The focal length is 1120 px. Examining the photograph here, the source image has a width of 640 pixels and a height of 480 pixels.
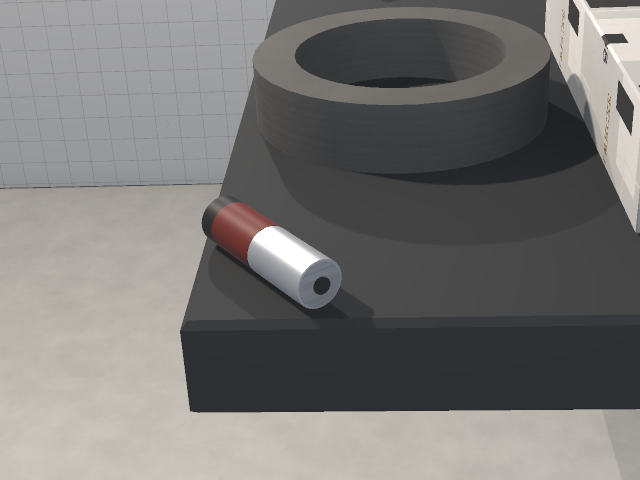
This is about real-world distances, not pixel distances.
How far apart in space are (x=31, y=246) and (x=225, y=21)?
1.873 feet

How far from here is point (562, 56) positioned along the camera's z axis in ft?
1.44

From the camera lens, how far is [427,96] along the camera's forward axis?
36.2 cm

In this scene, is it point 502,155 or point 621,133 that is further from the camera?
point 502,155

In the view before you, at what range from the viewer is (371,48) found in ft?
1.45

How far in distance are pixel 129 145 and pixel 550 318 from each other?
2.08 m

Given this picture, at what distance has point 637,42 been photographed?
1.165 ft

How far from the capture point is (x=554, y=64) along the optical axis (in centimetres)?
45.2

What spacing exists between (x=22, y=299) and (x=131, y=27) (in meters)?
0.59

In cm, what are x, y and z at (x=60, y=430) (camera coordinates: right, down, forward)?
(-37.7, 27.7, 163.1)

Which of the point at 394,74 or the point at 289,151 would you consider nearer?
the point at 289,151

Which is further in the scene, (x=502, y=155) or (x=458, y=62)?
(x=458, y=62)

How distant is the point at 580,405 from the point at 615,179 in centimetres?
8.3

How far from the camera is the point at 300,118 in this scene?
0.37 meters

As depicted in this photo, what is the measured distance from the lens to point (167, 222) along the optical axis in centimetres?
220.2

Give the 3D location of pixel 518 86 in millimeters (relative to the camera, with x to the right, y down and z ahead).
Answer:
(65, -50, 369)

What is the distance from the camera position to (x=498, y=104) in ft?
1.20
